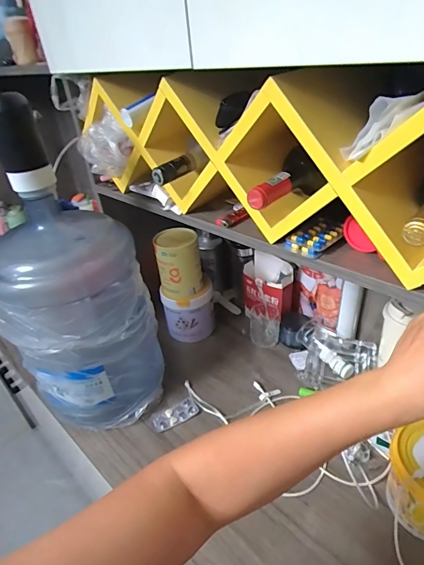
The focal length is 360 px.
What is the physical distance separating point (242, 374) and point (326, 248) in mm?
423

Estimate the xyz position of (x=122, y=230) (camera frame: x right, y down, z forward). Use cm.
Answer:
(-16.0, -9.4, 63.9)

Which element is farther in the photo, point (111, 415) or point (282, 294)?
point (282, 294)

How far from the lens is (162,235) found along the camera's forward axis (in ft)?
2.66

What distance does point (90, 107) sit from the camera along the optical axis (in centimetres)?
66.7

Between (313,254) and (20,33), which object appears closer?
(313,254)

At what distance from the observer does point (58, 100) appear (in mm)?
682

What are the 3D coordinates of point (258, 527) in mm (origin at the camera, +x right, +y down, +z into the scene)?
(72, 380, 555)

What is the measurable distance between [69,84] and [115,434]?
0.69m

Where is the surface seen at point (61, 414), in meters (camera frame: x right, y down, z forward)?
(-0.294, 0.257, 0.699)

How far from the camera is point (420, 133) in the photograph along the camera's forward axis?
0.32 meters

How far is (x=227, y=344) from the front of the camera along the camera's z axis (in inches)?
35.31

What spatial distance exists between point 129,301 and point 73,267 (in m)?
0.11

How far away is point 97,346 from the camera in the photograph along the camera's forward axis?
0.60 metres

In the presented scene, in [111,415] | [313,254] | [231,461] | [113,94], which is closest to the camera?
[231,461]

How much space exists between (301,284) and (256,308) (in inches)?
4.83

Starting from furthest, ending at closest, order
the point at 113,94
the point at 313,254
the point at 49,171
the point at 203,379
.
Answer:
the point at 203,379, the point at 113,94, the point at 49,171, the point at 313,254

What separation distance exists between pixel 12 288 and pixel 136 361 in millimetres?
259

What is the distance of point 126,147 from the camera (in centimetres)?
65.5

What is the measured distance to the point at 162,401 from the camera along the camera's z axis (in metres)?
0.76

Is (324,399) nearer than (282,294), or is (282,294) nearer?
(324,399)

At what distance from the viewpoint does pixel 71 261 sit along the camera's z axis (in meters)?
0.55

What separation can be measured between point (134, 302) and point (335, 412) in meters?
0.42
